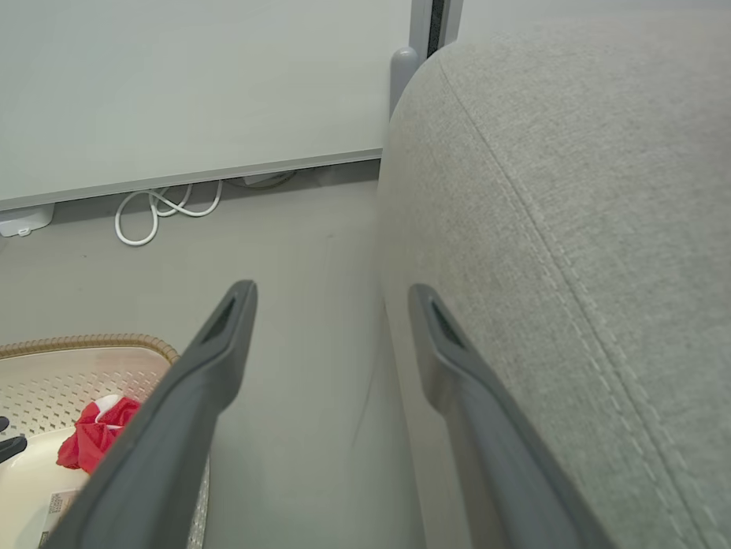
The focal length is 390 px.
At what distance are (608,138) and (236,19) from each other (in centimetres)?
49.7

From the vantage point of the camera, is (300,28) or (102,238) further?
(102,238)

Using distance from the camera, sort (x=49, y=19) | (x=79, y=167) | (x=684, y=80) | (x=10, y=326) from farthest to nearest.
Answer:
(x=79, y=167) → (x=10, y=326) → (x=49, y=19) → (x=684, y=80)

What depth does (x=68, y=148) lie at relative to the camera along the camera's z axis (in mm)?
561

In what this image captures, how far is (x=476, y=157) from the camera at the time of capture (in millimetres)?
218

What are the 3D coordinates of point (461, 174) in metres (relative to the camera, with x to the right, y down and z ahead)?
(0.054, -0.057, 0.222)

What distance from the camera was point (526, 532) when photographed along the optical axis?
0.053 m

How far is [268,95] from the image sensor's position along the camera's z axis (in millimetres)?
571

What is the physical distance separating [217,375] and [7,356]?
15.70 inches

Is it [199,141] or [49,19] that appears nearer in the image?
[49,19]

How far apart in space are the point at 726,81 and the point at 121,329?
0.652 meters

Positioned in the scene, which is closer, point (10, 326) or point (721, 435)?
point (721, 435)

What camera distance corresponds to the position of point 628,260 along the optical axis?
0.143 meters

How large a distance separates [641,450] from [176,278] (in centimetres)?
61.0

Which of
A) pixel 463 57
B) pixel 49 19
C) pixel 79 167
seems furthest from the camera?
pixel 79 167

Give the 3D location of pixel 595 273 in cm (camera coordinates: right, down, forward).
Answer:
(8.4, 0.0, 14.6)

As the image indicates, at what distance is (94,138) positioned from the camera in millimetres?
557

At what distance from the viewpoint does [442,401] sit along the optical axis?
0.082 metres

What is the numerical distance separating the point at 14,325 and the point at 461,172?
0.669 m

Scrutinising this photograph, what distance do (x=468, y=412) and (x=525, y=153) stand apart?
0.166 metres

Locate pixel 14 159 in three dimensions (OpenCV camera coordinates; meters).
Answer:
(-0.560, -0.184, 0.553)

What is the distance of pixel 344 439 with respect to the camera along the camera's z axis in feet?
1.419

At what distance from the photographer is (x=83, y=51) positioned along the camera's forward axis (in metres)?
0.472
